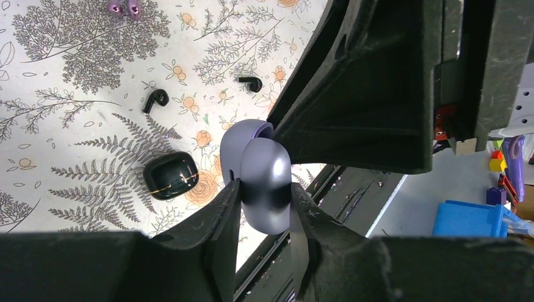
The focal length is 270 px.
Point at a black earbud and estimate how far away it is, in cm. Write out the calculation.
Position in the image: (158, 97)
Endpoints: (145, 104), (168, 94)
Span in the image = √((168 − 145)² + (104 − 94)²) = 25 px
Real span ≈ 2.5 cm
Distance = focal length × real span / span in the image = 270 × 2.5 / 25 = 27.0 cm
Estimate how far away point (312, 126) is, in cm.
12.7
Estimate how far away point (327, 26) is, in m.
0.125
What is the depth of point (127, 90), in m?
0.273
